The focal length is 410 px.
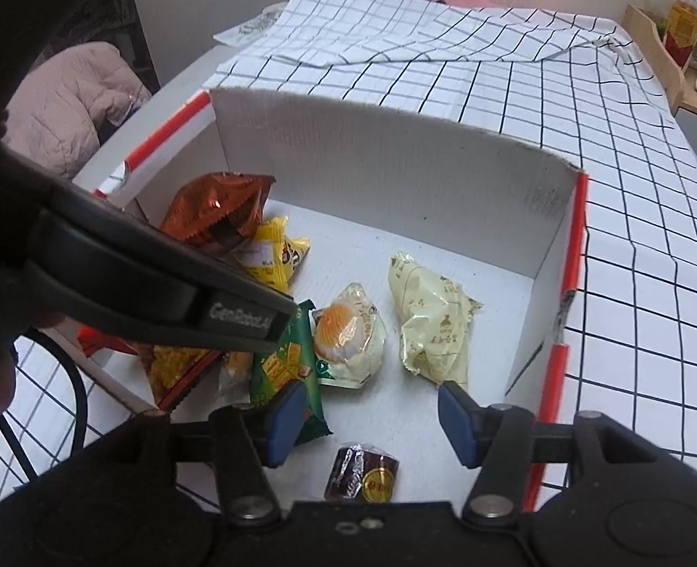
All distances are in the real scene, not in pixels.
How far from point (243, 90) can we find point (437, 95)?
27.0cm

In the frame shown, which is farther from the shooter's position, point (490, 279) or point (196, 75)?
point (196, 75)

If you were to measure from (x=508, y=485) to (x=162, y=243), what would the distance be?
0.078 metres

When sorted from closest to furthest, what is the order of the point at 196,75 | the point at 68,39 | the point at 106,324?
the point at 106,324
the point at 196,75
the point at 68,39

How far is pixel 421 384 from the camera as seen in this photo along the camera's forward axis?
24.6cm

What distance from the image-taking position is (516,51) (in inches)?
20.84

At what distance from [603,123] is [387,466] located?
481 mm

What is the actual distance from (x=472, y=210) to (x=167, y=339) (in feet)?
0.762

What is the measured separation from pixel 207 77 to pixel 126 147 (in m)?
0.180

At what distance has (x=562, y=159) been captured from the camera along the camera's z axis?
0.205 meters

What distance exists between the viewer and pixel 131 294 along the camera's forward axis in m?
0.071

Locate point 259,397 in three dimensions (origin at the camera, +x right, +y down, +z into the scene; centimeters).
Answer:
(-5.3, 6.7, 23.2)

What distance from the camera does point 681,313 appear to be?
25.7 cm

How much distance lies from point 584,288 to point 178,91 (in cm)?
57.2

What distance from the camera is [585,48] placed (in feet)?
1.620

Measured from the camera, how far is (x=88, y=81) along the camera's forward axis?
757mm

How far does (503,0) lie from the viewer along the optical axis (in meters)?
0.678

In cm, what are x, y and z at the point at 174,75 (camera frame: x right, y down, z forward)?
(-53.8, -63.3, 104.4)

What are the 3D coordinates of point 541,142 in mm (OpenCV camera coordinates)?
(208, -156, 391)

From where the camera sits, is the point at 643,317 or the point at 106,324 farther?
the point at 643,317

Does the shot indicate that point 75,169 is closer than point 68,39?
Yes

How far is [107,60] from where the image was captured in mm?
772

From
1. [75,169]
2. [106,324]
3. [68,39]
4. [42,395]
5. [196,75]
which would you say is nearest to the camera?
[106,324]
